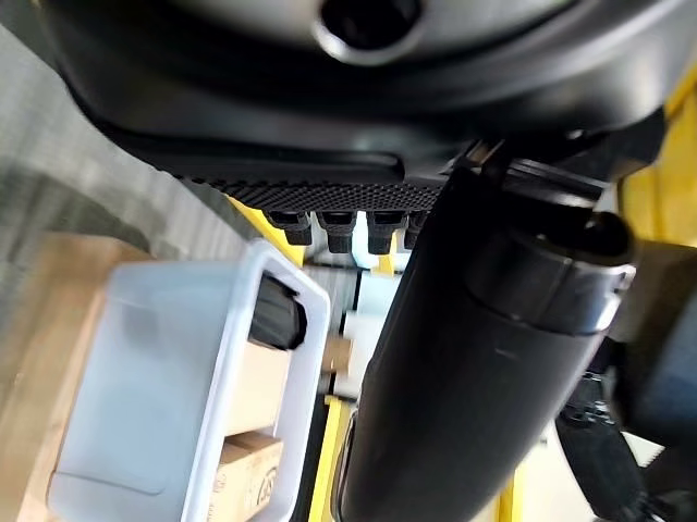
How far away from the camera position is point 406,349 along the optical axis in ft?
0.220

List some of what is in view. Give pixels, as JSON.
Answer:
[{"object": "plastic box", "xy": [164, 404]}]

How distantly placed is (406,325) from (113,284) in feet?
2.135

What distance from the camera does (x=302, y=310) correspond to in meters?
0.733

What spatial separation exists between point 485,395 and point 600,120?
4.9 cm

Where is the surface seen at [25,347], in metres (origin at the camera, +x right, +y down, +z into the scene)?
(-0.568, 0.121, 0.546)

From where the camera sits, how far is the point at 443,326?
0.061 meters

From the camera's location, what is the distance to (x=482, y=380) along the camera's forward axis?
6.1cm

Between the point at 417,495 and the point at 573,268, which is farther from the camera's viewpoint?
the point at 417,495

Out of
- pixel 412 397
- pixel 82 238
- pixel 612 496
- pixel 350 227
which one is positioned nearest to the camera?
pixel 412 397

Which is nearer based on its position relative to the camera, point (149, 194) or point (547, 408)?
point (547, 408)

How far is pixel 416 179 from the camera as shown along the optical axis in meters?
0.068

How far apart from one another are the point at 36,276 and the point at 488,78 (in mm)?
715

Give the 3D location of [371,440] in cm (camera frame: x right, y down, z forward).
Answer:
(0.2, 4.0, 8.0)

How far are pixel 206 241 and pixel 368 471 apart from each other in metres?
0.765

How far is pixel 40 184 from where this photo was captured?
47.5cm

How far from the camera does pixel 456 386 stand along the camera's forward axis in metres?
0.062

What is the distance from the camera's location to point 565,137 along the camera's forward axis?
0.171 ft
